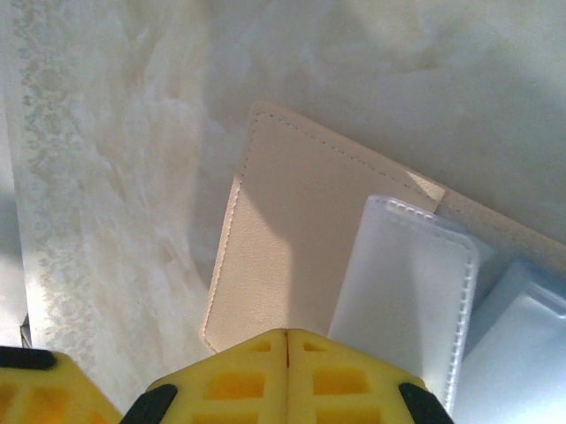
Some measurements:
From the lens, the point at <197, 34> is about 5 inches away.
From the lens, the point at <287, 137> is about 4 inches away.
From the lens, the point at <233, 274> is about 6 inches away.
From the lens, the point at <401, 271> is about 3 inches away.
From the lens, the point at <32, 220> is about 15 inches away.
